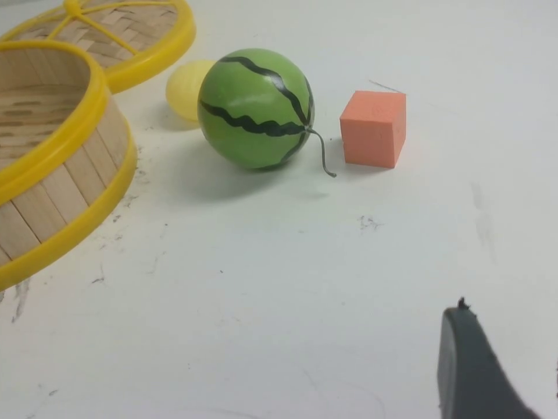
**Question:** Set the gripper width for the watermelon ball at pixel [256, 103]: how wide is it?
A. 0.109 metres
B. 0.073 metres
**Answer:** B. 0.073 metres

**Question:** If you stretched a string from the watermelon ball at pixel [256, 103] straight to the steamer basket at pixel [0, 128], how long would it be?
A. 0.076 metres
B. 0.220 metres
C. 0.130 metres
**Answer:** B. 0.220 metres

